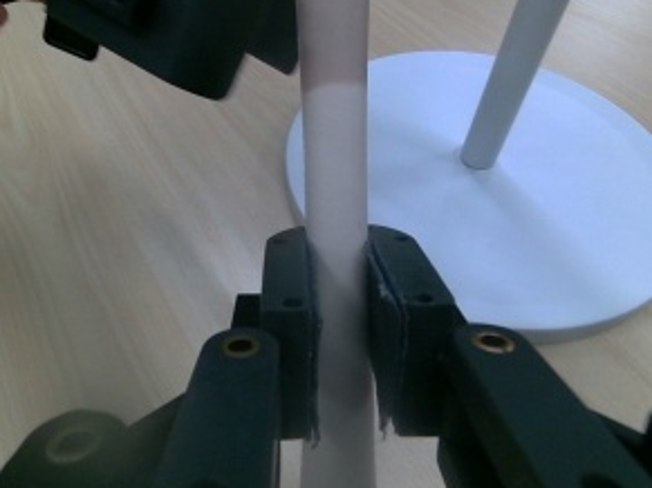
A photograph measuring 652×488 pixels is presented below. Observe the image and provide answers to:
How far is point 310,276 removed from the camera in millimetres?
88

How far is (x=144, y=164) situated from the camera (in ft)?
0.893

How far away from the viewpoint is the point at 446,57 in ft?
1.080

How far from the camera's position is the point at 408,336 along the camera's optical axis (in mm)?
76

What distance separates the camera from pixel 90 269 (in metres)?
0.226

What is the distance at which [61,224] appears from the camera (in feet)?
0.796

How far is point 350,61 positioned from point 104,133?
250mm

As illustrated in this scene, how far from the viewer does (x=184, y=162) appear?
0.899ft

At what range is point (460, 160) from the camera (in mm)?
268

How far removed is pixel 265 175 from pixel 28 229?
12.7cm

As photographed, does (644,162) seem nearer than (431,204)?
No

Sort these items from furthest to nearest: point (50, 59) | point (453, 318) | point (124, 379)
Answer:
point (50, 59) > point (124, 379) > point (453, 318)

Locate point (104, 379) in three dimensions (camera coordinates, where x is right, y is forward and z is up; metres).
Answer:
(-0.091, 0.194, -0.056)

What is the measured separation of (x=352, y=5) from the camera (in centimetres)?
8.4

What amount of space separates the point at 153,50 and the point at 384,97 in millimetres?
221

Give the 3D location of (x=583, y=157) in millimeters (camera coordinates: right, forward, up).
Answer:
(139, 273, 47)

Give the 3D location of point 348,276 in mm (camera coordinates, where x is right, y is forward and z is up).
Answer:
(4, 93, -6)

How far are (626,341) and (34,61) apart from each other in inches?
15.71

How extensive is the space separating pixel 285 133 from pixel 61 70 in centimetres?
17.5

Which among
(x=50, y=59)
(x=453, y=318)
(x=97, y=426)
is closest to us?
(x=97, y=426)

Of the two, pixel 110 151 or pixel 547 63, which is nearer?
pixel 110 151

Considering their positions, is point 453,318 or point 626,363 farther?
point 626,363

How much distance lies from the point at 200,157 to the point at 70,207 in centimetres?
7.5
